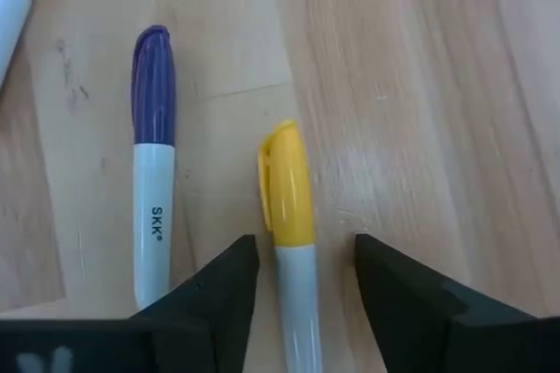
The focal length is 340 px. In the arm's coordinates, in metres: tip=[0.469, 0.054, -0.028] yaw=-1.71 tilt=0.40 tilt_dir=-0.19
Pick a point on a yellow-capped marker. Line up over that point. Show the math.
Yellow-capped marker: pixel (287, 224)
Going straight down, the gripper lands at: (305, 246)
Error right in the picture ≈ -0.007 m
Error up in the picture ≈ 0.008 m
Picture right, in the arm's axes = (cos(yaw), sin(yaw)) = (cos(-1.71), sin(-1.71)) = (-0.139, -0.990)
Picture up, in the arm's axes = (-sin(yaw), cos(yaw)) = (0.990, -0.139)
Move = error right × picture right + error up × picture up = -0.007 × (-0.139, -0.990) + 0.008 × (0.990, -0.139) = (0.009, 0.006) m
Goal = tip + move = (0.469, 0.054) + (0.009, 0.006) = (0.478, 0.060) m
Length of the move = √(0.009² + 0.006²) = 0.011 m
Lined up before the move (within 0.02 m)? 0.011 < 0.02, so yes
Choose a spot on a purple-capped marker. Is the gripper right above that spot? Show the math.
Purple-capped marker: pixel (152, 155)
Going straight down, the gripper lands at: (305, 246)
Error right in the picture ≈ -0.042 m
Error up in the picture ≈ 0.025 m
Picture right, in the arm's axes = (cos(yaw), sin(yaw)) = (cos(-1.71), sin(-1.71)) = (-0.139, -0.990)
Picture up, in the arm's axes = (-sin(yaw), cos(yaw)) = (0.990, -0.139)
Move = error right × picture right + error up × picture up = -0.042 × (-0.139, -0.990) + 0.025 × (0.990, -0.139) = (0.031, 0.038) m
Goal = tip + move = (0.469, 0.054) + (0.031, 0.038) = (0.500, 0.092) m
Length of the move = √(0.031² + 0.038²) = 0.049 m
Lined up (within 0.02 m)? 0.049 ≥ 0.02, so no
